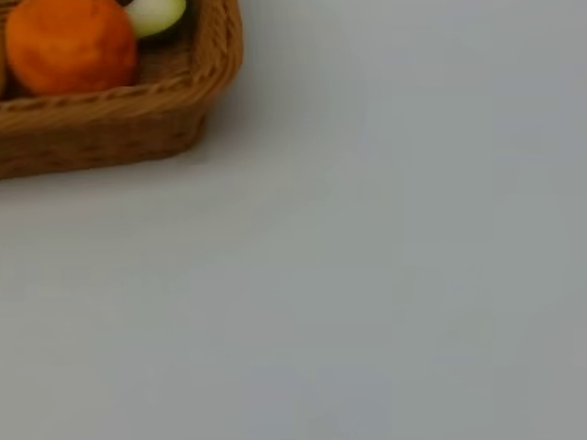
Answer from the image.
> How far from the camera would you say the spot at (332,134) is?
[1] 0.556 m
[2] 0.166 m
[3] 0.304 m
1
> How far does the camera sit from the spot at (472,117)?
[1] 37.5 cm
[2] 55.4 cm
2
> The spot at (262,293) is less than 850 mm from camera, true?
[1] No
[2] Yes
2
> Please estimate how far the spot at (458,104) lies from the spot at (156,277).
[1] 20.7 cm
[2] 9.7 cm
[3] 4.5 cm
1
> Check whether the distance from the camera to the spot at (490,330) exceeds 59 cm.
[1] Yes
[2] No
2
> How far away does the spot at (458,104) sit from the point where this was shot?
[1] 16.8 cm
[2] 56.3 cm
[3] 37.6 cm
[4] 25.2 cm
2
